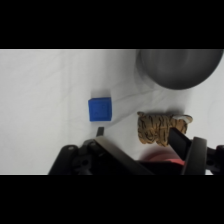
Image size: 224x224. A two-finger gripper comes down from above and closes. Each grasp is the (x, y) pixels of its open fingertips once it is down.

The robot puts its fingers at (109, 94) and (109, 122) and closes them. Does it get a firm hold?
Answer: Yes

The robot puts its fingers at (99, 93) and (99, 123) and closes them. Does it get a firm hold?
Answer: Yes

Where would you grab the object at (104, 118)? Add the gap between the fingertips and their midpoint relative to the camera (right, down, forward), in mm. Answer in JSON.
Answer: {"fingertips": [[87, 108], [114, 108]], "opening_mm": 77, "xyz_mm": [-32, -14, 335]}

